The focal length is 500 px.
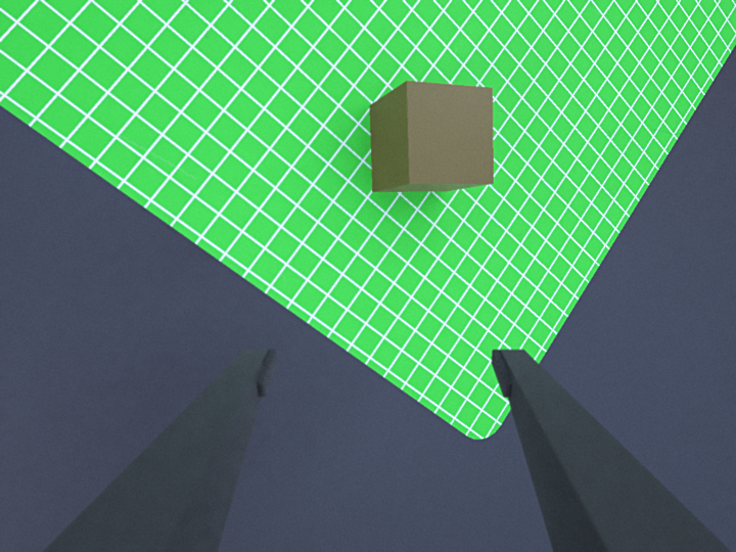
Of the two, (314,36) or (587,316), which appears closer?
(314,36)

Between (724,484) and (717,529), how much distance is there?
0.087 ft

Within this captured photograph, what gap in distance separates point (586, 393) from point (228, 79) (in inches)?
8.33

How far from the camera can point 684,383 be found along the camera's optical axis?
268 millimetres

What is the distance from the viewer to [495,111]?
0.212 m

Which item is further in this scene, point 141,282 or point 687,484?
point 687,484

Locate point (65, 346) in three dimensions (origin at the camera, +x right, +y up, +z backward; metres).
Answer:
(-0.098, -0.023, -0.161)

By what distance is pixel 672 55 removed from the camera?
24.6cm

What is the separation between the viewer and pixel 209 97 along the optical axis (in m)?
0.170

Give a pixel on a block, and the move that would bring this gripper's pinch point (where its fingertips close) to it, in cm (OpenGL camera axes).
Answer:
[431,138], offset (1.7, 6.8, -2.4)

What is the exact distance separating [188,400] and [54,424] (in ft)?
0.135

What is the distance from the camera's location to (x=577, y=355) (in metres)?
0.239

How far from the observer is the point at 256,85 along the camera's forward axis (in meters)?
0.176

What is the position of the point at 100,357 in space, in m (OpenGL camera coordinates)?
(-0.089, -0.027, -0.165)

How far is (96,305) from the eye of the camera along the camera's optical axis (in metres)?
0.163

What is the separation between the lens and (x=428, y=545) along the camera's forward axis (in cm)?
21.7

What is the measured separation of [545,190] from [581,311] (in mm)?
61

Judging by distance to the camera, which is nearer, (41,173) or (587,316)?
(41,173)
